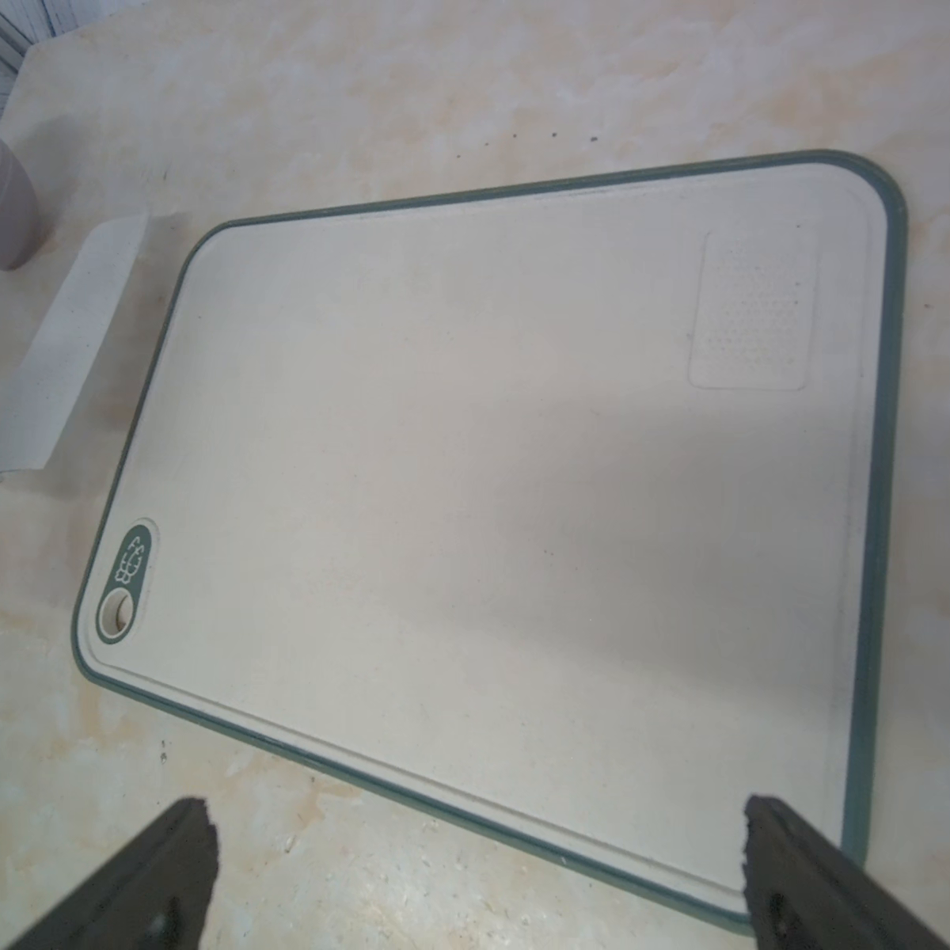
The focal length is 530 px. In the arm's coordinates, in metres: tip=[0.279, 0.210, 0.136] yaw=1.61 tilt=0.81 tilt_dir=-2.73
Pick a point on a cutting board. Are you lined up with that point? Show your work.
Cutting board: pixel (495, 529)
Where the gripper would land if it went straight down: (602, 716)
Offset right in the image ~ -0.043 m
Offset up in the image ~ 0.072 m
Image right, in the arm's axes = (cos(yaw), sin(yaw)) = (cos(1.61), sin(1.61)) = (-0.039, 0.999)
Image up, in the arm's axes = (-sin(yaw), cos(yaw)) = (-0.999, -0.039)
Move = offset right * image right + offset up * image up = -0.043 * (-0.039, 0.999) + 0.072 * (-0.999, -0.039) = (-0.070, -0.046) m
Target = tip + move = (0.279, 0.210) + (-0.070, -0.046) = (0.209, 0.164) m
Distance to move = sqrt((-0.070)**2 + (-0.046)**2) = 0.084 m
Lined up (within 0.02 m)? 0.084 >= 0.02, so no
